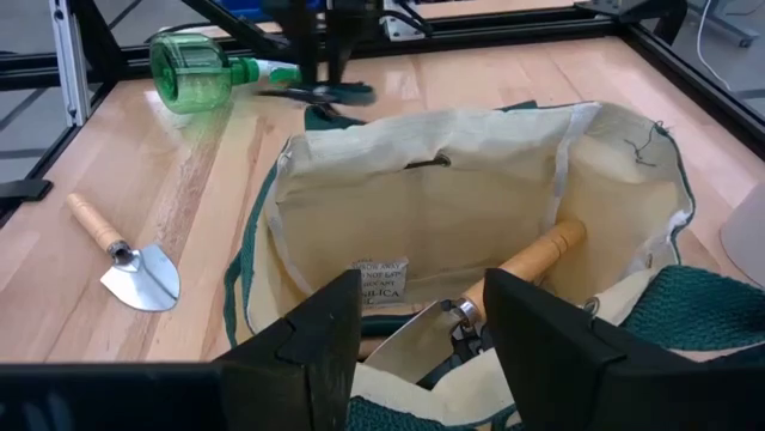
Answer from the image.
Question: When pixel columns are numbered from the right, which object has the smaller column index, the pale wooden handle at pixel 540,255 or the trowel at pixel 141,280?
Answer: The pale wooden handle.

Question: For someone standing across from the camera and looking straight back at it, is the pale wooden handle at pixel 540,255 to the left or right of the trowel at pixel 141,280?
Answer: Left.

